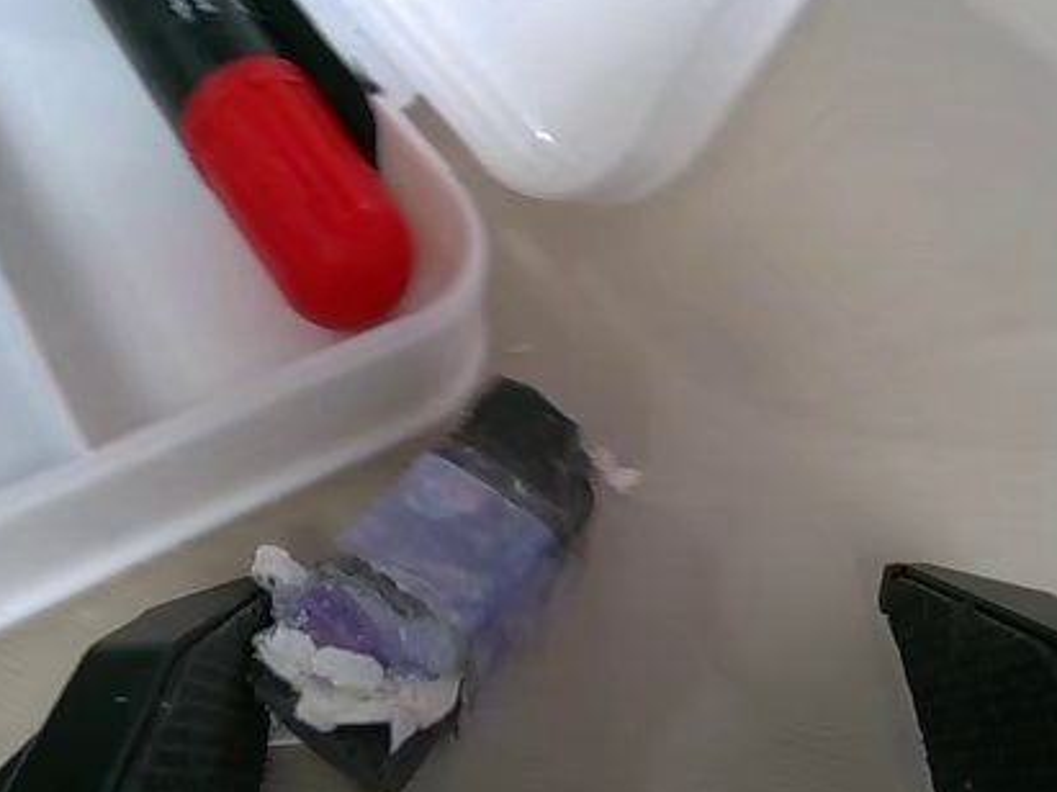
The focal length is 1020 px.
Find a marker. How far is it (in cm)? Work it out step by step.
Location: (320, 214)
Endpoints: (177, 131), (281, 59)
Size in the image = sqrt((281 - 177)^2 + (131 - 59)^2) = 126 px
True size: about 1.4 cm
Distance from the camera = focal length * true size / size in the image = 1020 * 1.4 / 126 = 11.3 cm
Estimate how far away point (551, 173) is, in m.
0.109
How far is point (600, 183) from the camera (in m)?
0.108
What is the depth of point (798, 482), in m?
0.113
